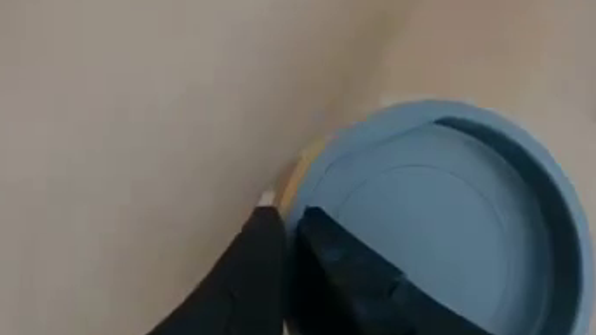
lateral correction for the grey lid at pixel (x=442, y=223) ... Right.
